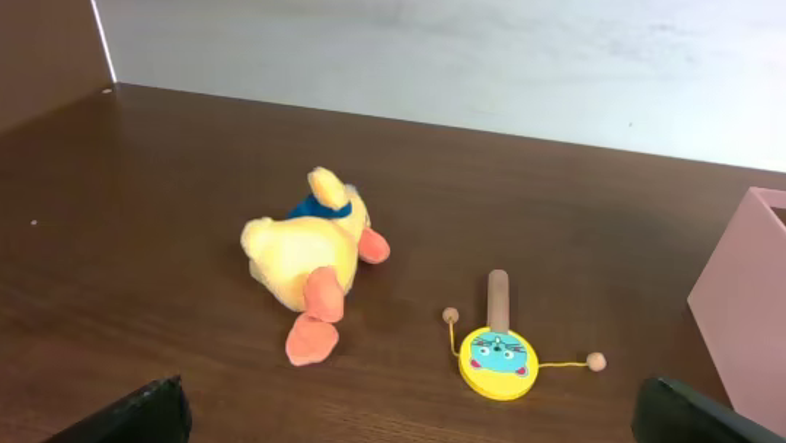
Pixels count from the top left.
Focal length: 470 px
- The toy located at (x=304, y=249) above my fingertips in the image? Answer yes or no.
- Yes
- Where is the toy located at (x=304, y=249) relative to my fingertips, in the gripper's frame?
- 7.1 centimetres left, 7.1 centimetres down, 19.8 centimetres forward
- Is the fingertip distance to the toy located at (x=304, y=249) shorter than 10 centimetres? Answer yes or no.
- No
